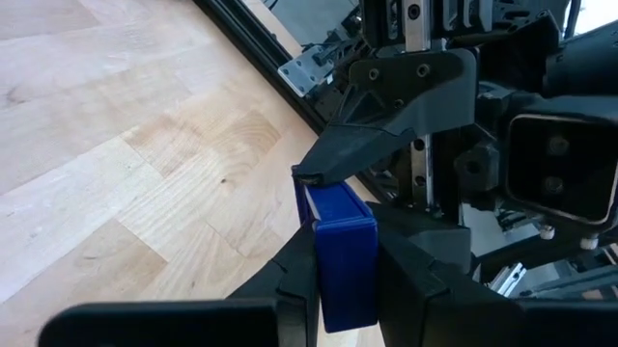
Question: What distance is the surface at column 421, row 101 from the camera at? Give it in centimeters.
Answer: 12.3

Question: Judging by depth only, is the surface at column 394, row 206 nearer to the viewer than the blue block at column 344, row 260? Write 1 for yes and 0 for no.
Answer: 0

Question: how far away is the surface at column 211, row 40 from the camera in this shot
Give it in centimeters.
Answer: 38.6

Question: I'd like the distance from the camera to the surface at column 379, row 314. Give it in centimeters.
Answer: 8.6

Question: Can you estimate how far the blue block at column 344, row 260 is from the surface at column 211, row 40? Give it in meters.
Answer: 0.382

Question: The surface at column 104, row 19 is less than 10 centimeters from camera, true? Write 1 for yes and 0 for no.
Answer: 0

